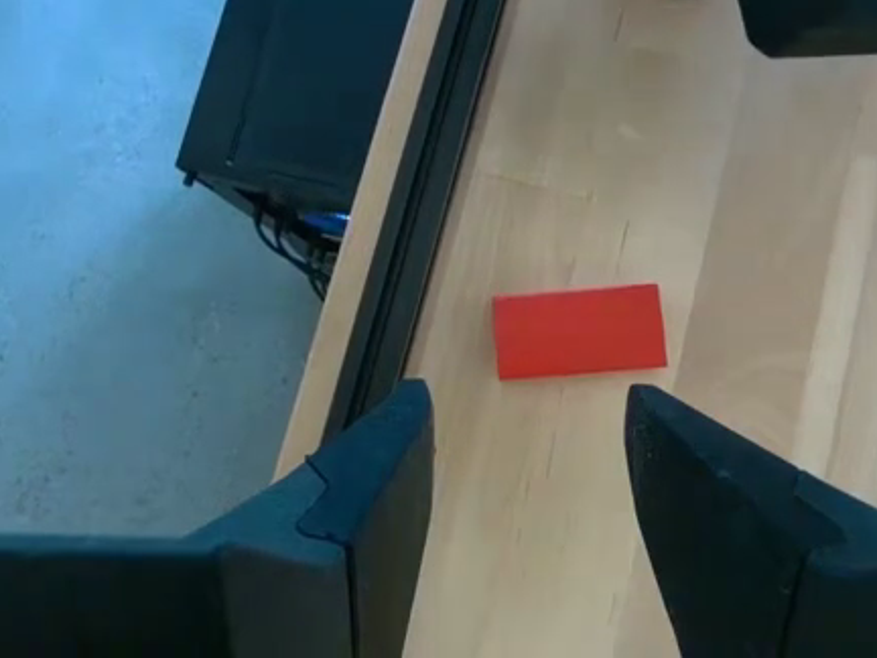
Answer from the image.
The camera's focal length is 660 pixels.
In which direction and by how much should the end effector translate sideways to align with the small red rectangular block at x=581, y=332? Use centimetres. Round it. Digits only. Count right as positive.
=> 3
What forward distance along the gripper's pointing direction separates the fingertips from the small red rectangular block at x=581, y=332? Use centimetres. Round it. Digits only.
=> 12
